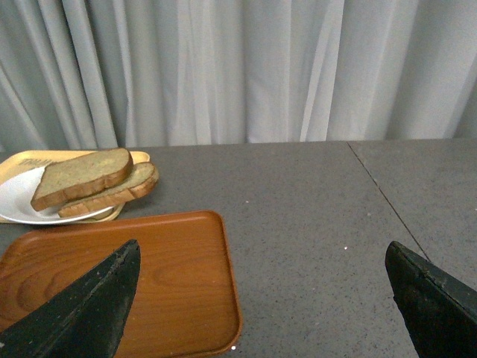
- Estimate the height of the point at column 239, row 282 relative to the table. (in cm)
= 0.0
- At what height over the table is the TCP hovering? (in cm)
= 23.9
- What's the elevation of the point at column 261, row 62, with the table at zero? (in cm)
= 18.5
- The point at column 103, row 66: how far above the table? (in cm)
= 17.7
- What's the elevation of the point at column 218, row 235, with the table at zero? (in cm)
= 0.0
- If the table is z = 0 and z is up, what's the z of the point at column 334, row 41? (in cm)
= 22.2
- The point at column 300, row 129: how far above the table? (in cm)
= 3.7
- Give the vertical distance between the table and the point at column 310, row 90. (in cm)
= 13.1
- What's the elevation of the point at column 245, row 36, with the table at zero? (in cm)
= 22.9
